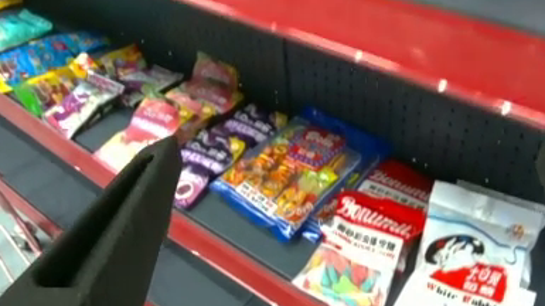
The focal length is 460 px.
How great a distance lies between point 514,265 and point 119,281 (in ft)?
1.797

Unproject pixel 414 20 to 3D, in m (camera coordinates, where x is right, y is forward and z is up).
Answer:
(0.079, 0.253, 0.073)

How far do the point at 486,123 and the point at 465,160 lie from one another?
7.7 cm

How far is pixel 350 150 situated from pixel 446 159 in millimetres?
147

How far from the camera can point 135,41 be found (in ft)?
3.596

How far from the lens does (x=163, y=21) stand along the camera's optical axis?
3.214ft

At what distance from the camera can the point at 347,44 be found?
28.3 cm

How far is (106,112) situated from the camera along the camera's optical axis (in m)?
0.915

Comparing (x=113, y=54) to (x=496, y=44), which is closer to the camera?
(x=496, y=44)

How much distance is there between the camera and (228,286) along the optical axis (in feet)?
3.427

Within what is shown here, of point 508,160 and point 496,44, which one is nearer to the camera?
point 496,44

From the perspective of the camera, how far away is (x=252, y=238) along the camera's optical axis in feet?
2.164

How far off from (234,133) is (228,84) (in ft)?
0.496

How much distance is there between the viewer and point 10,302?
7.9cm

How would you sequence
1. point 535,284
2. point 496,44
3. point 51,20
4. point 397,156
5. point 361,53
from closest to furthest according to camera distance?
point 496,44
point 361,53
point 535,284
point 397,156
point 51,20

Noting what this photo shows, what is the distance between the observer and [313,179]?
2.260ft

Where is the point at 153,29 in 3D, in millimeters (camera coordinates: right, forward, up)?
(-246, 1017, 258)

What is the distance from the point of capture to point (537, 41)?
8.59 inches

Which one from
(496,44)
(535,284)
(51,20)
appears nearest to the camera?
(496,44)

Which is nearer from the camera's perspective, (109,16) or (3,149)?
(109,16)

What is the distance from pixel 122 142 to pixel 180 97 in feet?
0.441

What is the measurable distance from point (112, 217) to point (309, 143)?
64.7 centimetres

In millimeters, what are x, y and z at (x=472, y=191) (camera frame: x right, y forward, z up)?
(264, 588, -52)
